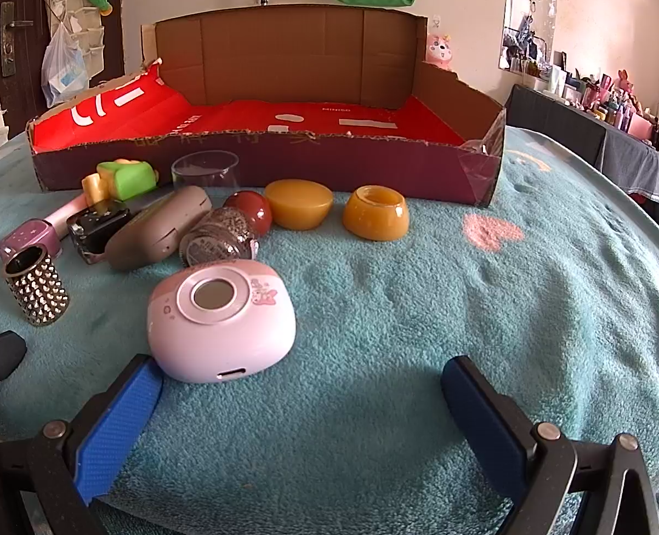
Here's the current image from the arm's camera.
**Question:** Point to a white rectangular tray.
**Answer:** Not found

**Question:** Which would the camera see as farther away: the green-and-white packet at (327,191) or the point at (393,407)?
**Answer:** Not in this picture

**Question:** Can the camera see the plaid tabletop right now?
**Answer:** No

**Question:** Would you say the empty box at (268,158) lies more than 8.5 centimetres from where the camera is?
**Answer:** Yes

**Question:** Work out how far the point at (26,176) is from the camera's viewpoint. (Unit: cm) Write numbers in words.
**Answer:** Twenty-four centimetres

